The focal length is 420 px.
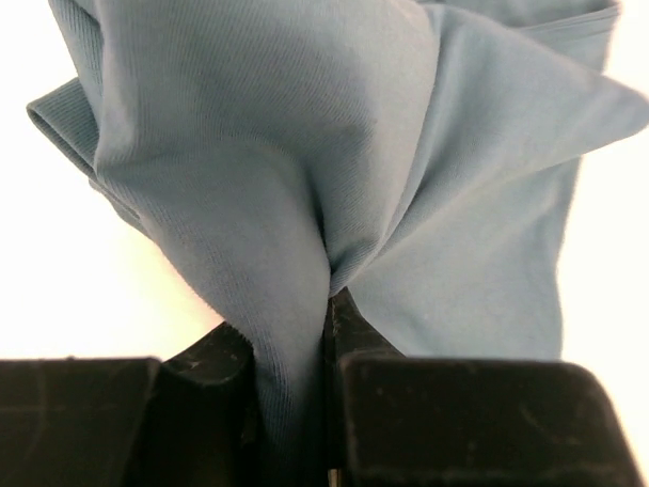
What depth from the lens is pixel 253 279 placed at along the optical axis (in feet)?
0.29

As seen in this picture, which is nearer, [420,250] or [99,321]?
[420,250]

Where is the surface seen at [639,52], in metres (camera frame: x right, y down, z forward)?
(0.166, -0.100, 0.218)

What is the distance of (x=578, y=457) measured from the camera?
3.0cm

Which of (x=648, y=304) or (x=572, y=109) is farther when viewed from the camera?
(x=648, y=304)

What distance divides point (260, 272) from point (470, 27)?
17.5 centimetres

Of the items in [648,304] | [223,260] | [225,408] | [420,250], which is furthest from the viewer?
[648,304]

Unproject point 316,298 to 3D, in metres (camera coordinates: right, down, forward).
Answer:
(-0.002, 0.013, 0.102)

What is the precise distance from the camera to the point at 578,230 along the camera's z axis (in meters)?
0.23

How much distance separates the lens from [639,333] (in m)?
0.24

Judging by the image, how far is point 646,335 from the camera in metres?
0.24

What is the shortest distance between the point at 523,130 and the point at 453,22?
0.06 metres

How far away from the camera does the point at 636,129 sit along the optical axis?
21.9 centimetres

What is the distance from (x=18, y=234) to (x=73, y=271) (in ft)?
0.14

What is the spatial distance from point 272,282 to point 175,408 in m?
0.05

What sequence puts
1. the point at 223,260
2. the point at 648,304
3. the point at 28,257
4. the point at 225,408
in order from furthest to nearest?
the point at 28,257 > the point at 648,304 > the point at 223,260 > the point at 225,408

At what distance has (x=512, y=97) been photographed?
20.2 centimetres

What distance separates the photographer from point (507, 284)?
225mm

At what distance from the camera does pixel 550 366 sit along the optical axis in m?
0.04

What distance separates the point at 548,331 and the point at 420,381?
0.765 ft

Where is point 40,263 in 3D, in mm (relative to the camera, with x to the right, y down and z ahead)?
(-178, 12, 260)

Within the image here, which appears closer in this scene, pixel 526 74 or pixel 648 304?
pixel 526 74

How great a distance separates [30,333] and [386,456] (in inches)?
12.12
